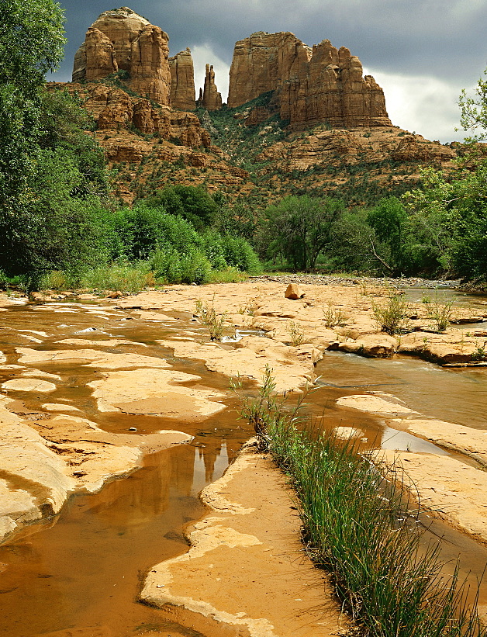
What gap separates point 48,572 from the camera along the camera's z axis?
1896 mm

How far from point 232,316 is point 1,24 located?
9.62m

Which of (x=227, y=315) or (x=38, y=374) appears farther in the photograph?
(x=227, y=315)

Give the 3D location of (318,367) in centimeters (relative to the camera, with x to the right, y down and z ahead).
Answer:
(105, 69, 651)

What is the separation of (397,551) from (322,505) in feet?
1.23

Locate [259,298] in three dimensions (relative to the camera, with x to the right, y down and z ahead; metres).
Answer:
(0.49, -0.62, 14.20)

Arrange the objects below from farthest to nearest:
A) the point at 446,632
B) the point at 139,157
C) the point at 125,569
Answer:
the point at 139,157
the point at 125,569
the point at 446,632

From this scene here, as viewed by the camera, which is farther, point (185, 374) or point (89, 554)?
point (185, 374)

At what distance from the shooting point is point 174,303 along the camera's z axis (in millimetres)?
12989

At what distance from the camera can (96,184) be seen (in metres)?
24.7

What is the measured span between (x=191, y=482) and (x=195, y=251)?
19601mm

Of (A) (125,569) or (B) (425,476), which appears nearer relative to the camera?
(A) (125,569)

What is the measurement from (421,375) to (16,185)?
1059 centimetres

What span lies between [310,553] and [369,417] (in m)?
2.37

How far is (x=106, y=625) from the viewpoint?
5.27ft

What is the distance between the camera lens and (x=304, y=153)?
2978 inches

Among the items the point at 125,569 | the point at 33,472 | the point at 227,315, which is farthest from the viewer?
the point at 227,315

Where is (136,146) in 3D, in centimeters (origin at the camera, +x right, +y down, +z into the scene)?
(-1342, -2168, 5878)

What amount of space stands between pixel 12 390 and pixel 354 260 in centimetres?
3699

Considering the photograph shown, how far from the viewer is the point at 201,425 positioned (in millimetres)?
3811

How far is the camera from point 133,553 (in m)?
2.09

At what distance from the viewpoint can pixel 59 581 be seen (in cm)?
185

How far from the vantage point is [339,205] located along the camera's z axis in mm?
41495
